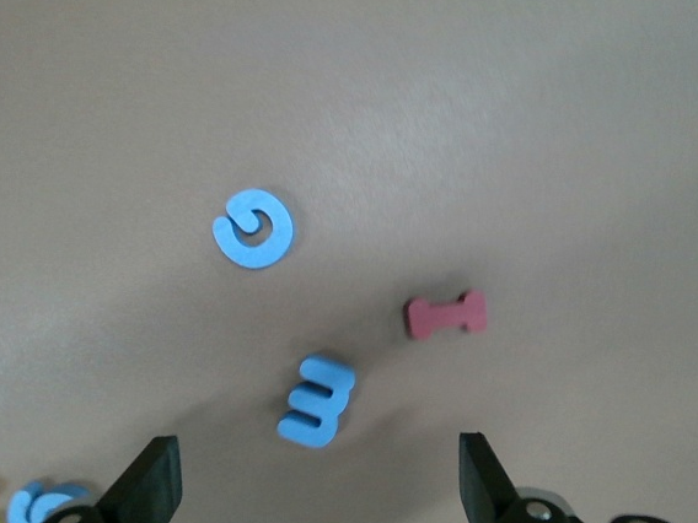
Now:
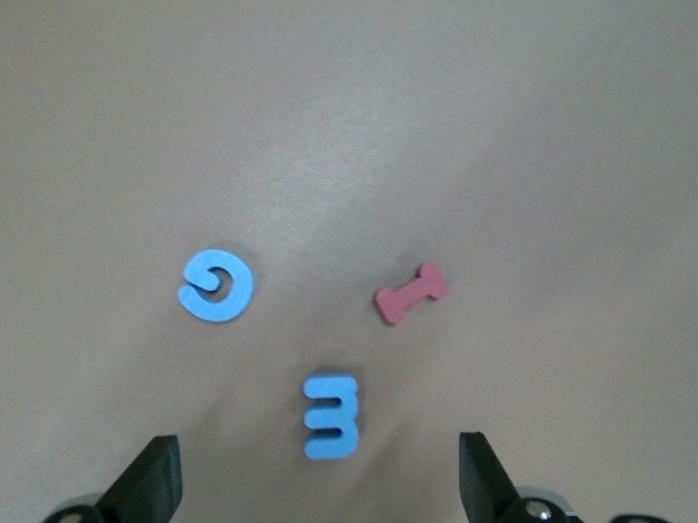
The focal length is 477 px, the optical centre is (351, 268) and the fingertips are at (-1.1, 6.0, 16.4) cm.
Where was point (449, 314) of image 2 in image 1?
[478, 350]
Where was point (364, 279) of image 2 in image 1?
[404, 281]
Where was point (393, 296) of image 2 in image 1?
[427, 311]
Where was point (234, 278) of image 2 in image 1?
[274, 228]
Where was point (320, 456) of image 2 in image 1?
[291, 436]
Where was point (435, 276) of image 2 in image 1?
[478, 308]
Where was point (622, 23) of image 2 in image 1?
out of view
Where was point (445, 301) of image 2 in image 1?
[478, 336]
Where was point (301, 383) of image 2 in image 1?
[300, 359]
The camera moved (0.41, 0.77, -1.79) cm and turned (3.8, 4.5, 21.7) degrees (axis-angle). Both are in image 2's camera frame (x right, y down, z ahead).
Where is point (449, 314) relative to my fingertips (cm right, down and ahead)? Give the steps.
In image 1: (478, 350)
Lens distortion: small
With the camera's turn undone = (478, 350) rotated by (-3.8, -4.5, -21.7) degrees = (467, 335)
Shift in y = 335 - 314 = 21 px
Pixels from centre = 335 - 268 = 67 px
Depth = (focal length * move down - pixels from centre * move ahead) / shift = (477 * 0.77 - 67 * (-1.79)) / 21 = (367.29 - (-119.93)) / 21 = 487.22 / 21 = 23.2 cm
Right of the camera = (x - centre x) * depth / focal length = (449 - 351) * 23.2 / 477 = 4.8 cm
Down from the camera = (y - centre y) * depth / focal length = (314 - 268) * 23.2 / 477 = 2.2 cm
Offset = (right, down, depth) - fingertips = (4.8, 2.2, 23.2) - (-1.1, 6.0, 16.4) = (5.9, -3.8, 6.8) cm
Between the fingers? no
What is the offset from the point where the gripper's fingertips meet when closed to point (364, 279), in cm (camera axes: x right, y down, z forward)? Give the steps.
In image 1: (404, 281)
Lens distortion: small
With the camera's turn undone = (404, 281) rotated by (-3.8, -4.5, -21.7) degrees = (374, 298)
Shift in y = 298 - 279 = 19 px
Pixels from centre = 298 - 268 = 30 px
Depth = (focal length * move down - pixels from centre * move ahead) / shift = (477 * 0.77 - 30 * (-1.79)) / 19 = (367.29 - (-53.7)) / 19 = 420.99 / 19 = 22.2 cm
Right of the camera = (x - centre x) * depth / focal length = (364 - 351) * 22.2 / 477 = 0.6 cm
Down from the camera = (y - centre y) * depth / focal length = (279 - 268) * 22.2 / 477 = 0.5 cm
Offset = (right, down, depth) - fingertips = (0.6, 0.5, 22.2) - (-1.1, 6.0, 16.4) = (1.7, -5.5, 5.8) cm
Between the fingers? no
